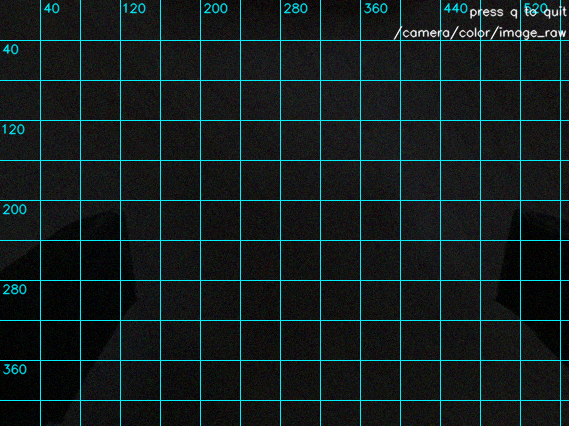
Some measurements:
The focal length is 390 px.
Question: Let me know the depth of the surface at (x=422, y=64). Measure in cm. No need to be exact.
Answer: The estimated depth of the surface at (x=422, y=64) from the camera is 12 cm.

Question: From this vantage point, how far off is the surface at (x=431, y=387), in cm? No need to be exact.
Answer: The camera depth at the surface at (x=431, y=387) is 13 cm.

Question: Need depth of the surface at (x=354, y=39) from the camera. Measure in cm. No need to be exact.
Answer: Measured from the camera, the surface at (x=354, y=39) is 11 cm away.

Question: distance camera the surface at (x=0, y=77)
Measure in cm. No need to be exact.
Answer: The camera depth at the surface at (x=0, y=77) is 11 cm.

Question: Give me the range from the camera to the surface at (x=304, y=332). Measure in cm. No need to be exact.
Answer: Relative to the camera, the surface at (x=304, y=332) sits at a depth of 12 cm.

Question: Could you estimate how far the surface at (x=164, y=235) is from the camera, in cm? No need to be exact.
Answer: The camera is separated from the surface at (x=164, y=235) by 12 cm.

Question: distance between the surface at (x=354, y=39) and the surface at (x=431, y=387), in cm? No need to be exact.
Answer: The estimated distance from the surface at (x=431, y=387) to the surface at (x=354, y=39) is 12 cm.

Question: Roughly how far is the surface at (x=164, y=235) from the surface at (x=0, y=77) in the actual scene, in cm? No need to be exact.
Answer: The actual distance between the surface at (x=164, y=235) and the surface at (x=0, y=77) is close to 6 cm.

